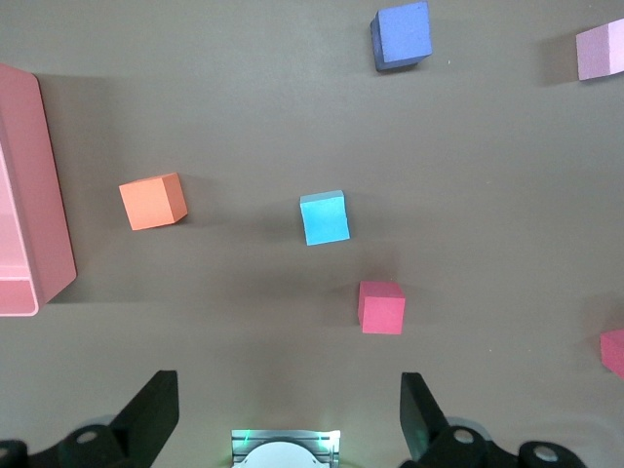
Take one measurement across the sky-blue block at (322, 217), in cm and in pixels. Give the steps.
Real size: about 5.6 cm
Edge pixels: (303, 221), (345, 214)
Size in the image = sqrt((345 - 303)^2 + (221 - 214)^2) = 43 px
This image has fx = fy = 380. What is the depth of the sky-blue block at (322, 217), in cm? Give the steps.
Depth = focal length * real size / size in the image = 380 * 5.6 / 43 = 49.5 cm
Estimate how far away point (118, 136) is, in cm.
53.4
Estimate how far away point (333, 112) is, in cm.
52.7
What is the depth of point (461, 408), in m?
0.67
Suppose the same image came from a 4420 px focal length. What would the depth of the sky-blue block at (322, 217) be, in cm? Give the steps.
Depth = focal length * real size / size in the image = 4420 * 5.6 / 43 = 575.6 cm
